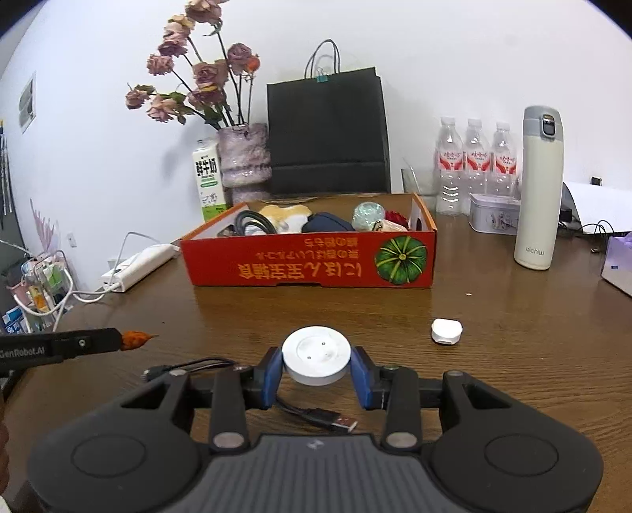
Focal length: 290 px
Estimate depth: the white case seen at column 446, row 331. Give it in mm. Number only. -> 230
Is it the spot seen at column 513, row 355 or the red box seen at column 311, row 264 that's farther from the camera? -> red box
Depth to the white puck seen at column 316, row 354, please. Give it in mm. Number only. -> 129
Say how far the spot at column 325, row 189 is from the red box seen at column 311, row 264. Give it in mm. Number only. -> 315
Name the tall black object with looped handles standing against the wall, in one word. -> Bag
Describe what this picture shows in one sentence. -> A black gripper with blue-tipped fingers holds a round white object over a brown wooden table, with a red cardboard box of small items, a cream flask, water bottles, a black paper bag and a vase of flowers behind it.
